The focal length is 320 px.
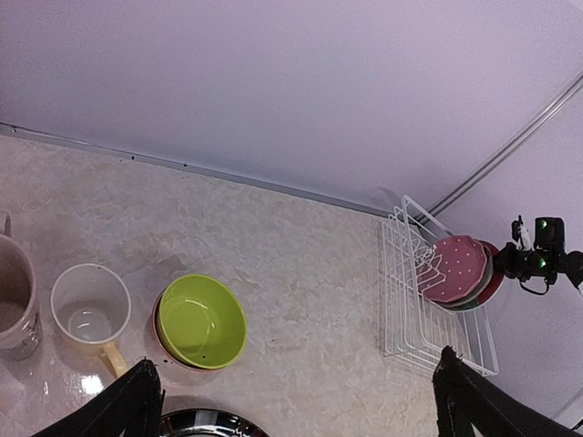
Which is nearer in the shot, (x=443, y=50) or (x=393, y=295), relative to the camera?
(x=443, y=50)

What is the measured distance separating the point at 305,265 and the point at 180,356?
335 mm

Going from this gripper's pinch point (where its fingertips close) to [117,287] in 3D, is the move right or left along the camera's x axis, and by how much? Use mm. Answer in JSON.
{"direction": "left", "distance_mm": 176}

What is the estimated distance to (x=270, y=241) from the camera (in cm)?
57.9

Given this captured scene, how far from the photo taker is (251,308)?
0.474 metres

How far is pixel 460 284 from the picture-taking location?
26.39 inches

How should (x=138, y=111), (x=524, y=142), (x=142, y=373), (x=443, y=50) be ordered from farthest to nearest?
(x=524, y=142), (x=443, y=50), (x=138, y=111), (x=142, y=373)

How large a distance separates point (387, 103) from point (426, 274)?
1.411 ft

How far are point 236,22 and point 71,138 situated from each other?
1.113 ft

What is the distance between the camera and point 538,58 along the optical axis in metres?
0.548

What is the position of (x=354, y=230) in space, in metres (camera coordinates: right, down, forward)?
(0.149, 0.028, 0.761)

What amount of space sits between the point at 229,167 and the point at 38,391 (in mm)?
513

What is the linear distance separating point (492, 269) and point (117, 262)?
757 mm

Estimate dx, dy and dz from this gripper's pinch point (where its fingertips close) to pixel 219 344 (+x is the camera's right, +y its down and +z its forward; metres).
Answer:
(-0.090, 0.103, 0.273)

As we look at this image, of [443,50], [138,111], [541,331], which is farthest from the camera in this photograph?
[541,331]

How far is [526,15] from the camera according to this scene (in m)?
0.441

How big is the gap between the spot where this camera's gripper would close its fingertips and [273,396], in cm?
36.7

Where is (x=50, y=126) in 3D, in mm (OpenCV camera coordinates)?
(-411, -158, 424)

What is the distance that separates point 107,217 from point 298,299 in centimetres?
33.4

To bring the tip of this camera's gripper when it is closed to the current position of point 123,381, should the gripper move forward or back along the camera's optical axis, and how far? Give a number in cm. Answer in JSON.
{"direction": "back", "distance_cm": 1.8}

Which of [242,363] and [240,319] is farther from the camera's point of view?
[242,363]

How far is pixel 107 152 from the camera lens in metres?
0.476

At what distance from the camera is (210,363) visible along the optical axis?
1.107 feet

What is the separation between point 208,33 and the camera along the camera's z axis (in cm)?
39.1

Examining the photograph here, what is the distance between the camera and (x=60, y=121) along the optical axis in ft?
1.391

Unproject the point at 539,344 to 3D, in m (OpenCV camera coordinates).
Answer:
(0.675, 0.343, 0.650)

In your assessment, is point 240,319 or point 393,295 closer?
point 240,319
